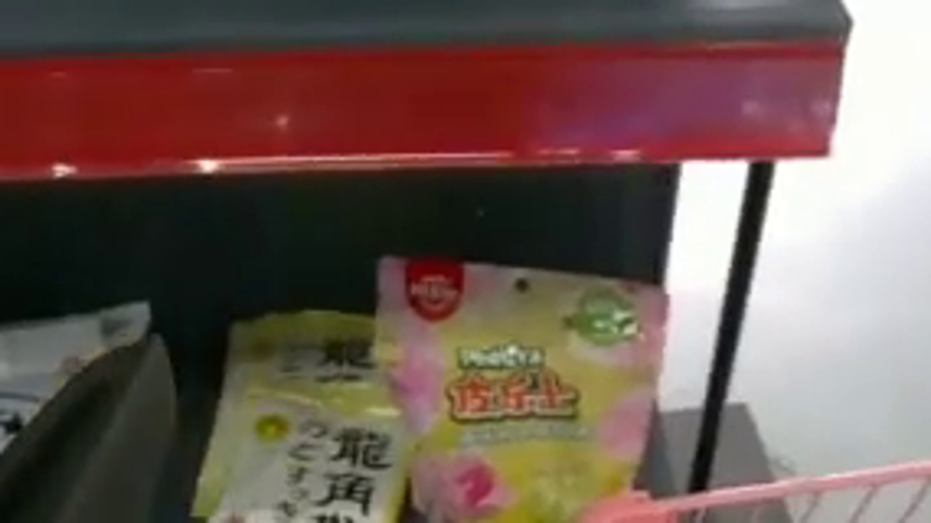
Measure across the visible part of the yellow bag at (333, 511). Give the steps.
Physical span ≈ 11.8 cm
Edge pixels: (224, 496), (395, 520)
Apparent span = √((395 − 224)² + (520 − 496)²) = 173 px
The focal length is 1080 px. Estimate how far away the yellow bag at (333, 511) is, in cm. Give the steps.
Distance = focal length × physical span ÷ apparent span = 1080 × 11.8 ÷ 173 = 73.7 cm
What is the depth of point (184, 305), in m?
0.865
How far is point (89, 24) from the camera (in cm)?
38.3
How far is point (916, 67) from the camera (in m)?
2.036
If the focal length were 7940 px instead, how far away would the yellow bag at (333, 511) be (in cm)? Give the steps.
Distance = focal length × physical span ÷ apparent span = 7940 × 11.8 ÷ 173 = 541.6 cm
